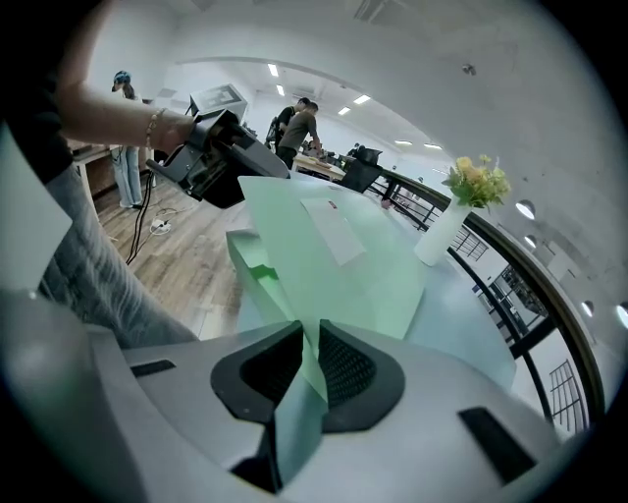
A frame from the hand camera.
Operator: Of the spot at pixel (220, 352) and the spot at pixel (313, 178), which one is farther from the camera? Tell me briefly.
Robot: The spot at pixel (313, 178) is deeper.
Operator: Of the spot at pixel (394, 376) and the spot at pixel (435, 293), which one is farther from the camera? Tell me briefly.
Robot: The spot at pixel (435, 293) is deeper.
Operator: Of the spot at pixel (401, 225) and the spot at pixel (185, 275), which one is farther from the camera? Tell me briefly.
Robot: The spot at pixel (185, 275) is deeper.
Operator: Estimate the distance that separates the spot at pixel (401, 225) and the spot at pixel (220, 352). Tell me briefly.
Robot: Close to 822 mm.
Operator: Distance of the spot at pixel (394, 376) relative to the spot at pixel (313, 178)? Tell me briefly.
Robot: roughly 928 mm
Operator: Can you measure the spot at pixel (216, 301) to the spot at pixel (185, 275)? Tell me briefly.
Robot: Around 338 mm, point to point.
